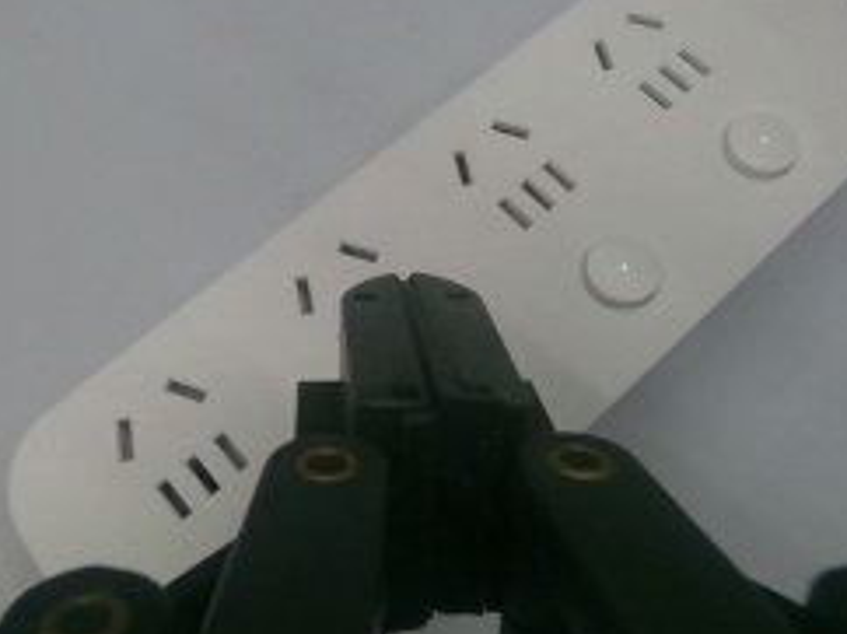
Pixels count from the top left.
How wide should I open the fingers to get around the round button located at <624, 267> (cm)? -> 1.4 cm
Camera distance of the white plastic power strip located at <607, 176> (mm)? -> 152 mm
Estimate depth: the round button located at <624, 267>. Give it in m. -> 0.143 m
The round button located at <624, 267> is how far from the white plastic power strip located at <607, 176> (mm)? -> 20 mm
